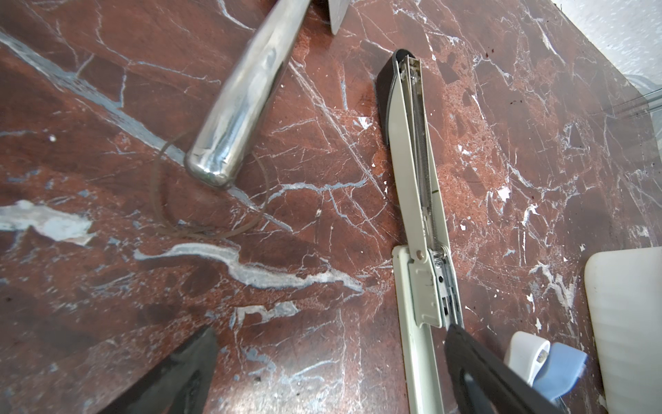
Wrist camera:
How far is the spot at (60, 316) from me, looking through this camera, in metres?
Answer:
0.097
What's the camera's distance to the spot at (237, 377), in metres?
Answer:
0.118
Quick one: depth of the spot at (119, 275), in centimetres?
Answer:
10.7
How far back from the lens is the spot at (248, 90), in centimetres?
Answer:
11.7
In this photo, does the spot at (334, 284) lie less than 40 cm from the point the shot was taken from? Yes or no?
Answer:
Yes.
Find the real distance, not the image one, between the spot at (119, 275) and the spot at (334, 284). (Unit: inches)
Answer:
4.3
